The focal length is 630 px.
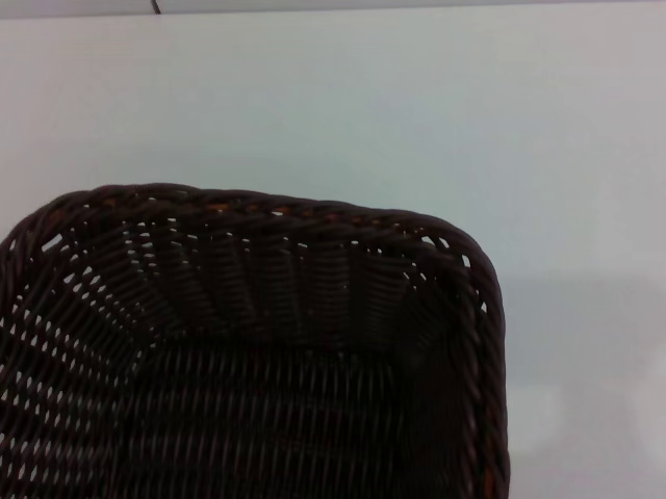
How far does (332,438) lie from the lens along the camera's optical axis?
29.2 centimetres

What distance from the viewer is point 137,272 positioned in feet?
0.90

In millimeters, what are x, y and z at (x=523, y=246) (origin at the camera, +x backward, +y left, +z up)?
(-341, -99, 2)

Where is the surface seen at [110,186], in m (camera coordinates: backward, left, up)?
(-0.255, 0.092, 0.026)

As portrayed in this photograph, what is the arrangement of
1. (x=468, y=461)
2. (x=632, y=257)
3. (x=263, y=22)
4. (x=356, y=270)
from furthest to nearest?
(x=263, y=22), (x=632, y=257), (x=356, y=270), (x=468, y=461)

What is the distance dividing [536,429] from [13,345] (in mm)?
229

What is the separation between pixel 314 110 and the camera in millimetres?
395

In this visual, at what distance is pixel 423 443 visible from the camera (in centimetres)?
25.7

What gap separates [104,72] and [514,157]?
271 millimetres

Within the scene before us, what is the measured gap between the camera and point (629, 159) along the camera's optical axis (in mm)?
363

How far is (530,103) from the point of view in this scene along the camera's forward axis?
0.39 m

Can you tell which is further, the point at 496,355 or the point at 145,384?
the point at 145,384

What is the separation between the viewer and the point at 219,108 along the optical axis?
15.78 inches

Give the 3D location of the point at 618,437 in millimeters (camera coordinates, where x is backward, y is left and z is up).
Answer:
(-293, -128, -86)

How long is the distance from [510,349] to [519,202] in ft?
0.29

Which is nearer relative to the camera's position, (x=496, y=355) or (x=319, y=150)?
(x=496, y=355)

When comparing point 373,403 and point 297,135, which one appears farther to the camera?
point 297,135

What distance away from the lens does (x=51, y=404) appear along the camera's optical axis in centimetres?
26.9

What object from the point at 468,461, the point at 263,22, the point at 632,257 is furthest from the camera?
the point at 263,22

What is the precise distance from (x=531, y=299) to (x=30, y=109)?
0.33m

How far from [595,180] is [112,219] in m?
0.26

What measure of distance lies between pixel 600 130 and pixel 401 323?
0.19 meters

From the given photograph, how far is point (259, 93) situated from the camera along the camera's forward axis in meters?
0.41
